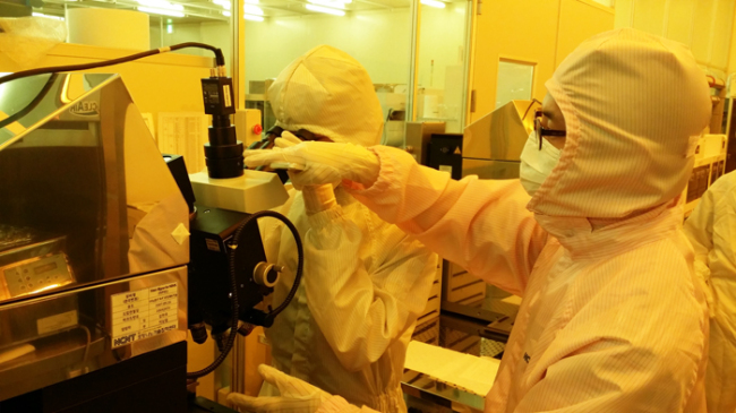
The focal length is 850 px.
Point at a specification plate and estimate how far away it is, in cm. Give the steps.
Pixel: (144, 313)
Endpoints: (112, 329), (178, 297)
Apparent size = √((178 − 112)² + (329 − 297)²) = 73 px
Physical size ≈ 10.1 cm
Distance = focal length × physical size / apparent size = 850 × 10.1 / 73 = 117.6 cm
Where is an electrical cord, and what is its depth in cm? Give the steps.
Pixel: (236, 286)
Endpoints: (197, 378), (285, 217)
Apparent size = √((285 − 197)² + (378 − 217)²) = 183 px
Physical size ≈ 28.1 cm
Distance = focal length × physical size / apparent size = 850 × 28.1 / 183 = 130.5 cm
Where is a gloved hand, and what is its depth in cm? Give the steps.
Pixel: (318, 162)
Endpoints: (245, 154), (379, 168)
Apparent size = √((379 − 245)² + (168 − 154)²) = 135 px
Physical size ≈ 23.9 cm
Distance = focal length × physical size / apparent size = 850 × 23.9 / 135 = 150.5 cm
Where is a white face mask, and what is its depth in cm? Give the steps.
Pixel: (537, 163)
Endpoints: (529, 194), (536, 132)
Apparent size = √((536 − 529)² + (194 − 132)²) = 62 px
Physical size ≈ 10.3 cm
Distance = focal length × physical size / apparent size = 850 × 10.3 / 62 = 141.2 cm
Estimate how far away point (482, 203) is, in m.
1.694
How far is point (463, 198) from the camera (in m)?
1.703
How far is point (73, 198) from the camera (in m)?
1.105
